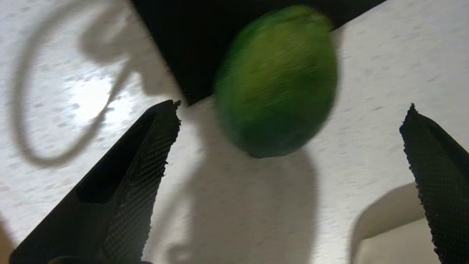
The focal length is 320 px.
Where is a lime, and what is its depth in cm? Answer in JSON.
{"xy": [278, 82], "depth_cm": 14.4}
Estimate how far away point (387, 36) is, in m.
0.209
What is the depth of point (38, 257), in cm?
6.2
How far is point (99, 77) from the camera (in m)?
0.158
